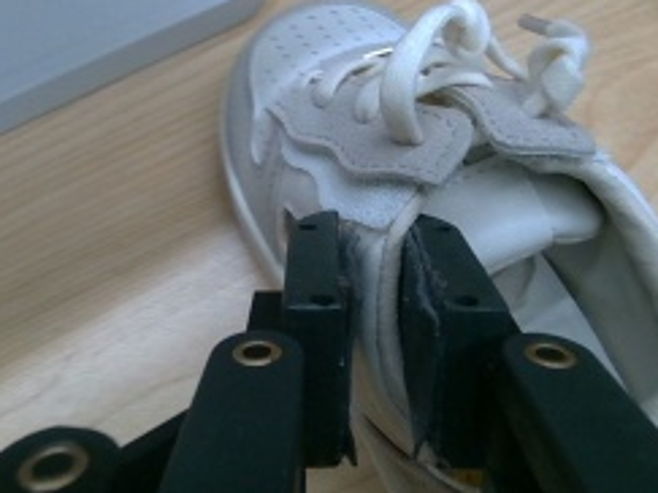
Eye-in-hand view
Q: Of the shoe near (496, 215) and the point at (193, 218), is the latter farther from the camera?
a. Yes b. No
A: a.
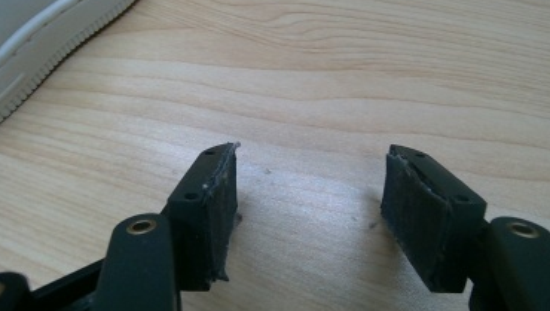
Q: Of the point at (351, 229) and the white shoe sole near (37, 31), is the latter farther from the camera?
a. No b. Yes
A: b.
